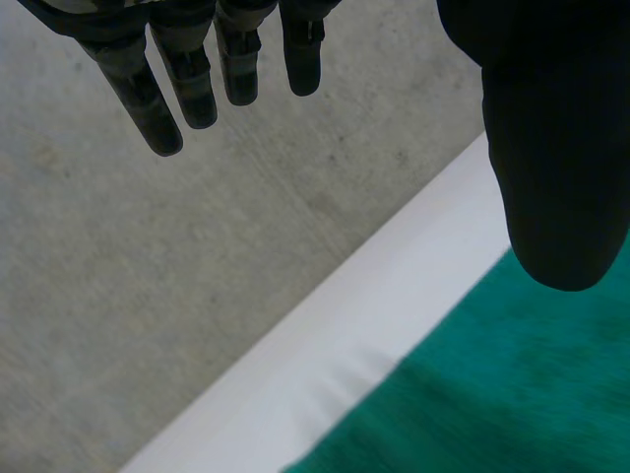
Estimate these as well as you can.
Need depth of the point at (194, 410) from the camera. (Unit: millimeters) 561
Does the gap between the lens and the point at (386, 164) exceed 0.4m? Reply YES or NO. YES.
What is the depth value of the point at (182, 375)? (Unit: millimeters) 590
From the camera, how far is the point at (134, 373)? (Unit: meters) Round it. 0.57
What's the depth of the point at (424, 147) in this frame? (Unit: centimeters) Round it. 74
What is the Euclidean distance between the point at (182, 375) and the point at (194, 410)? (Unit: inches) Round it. 2
